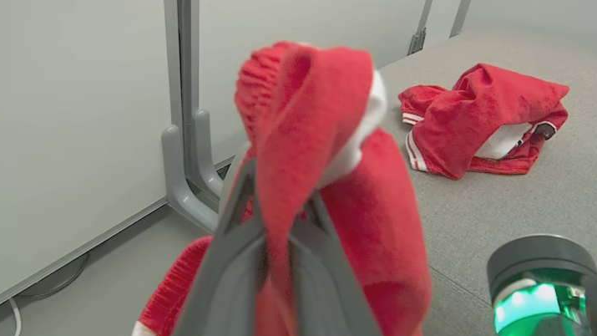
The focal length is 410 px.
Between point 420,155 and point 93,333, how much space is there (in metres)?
0.591

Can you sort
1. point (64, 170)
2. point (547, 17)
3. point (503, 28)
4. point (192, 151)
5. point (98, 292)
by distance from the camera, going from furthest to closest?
point (547, 17)
point (503, 28)
point (192, 151)
point (98, 292)
point (64, 170)

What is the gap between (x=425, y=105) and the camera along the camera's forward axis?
0.551m

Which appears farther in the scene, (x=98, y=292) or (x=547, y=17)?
(x=547, y=17)

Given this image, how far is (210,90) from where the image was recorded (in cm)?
79.7

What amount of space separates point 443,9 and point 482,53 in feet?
2.180

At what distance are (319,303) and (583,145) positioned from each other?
0.663 meters

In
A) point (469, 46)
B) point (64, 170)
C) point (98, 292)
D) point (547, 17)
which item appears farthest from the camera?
point (547, 17)

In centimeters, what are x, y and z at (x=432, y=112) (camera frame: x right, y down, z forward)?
(15.7, -6.7, 48.6)

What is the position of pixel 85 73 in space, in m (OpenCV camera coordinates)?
(-0.306, -0.136, 0.565)

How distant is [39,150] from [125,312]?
1.045 feet

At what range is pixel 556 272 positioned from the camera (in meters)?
0.162

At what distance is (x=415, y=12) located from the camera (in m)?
1.388

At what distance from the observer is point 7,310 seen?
2.216ft

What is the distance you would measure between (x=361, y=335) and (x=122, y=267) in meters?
0.814

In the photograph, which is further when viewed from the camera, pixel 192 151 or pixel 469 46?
pixel 469 46

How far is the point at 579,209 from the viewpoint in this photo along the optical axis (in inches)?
18.78

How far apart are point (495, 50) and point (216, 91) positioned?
0.617 meters

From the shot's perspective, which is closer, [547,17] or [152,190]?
[152,190]

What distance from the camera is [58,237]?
0.658 metres

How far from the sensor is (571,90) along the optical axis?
75.1 cm

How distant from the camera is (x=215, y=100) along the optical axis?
32.24 inches

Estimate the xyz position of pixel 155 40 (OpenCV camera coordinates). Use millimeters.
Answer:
(-230, -206, 636)
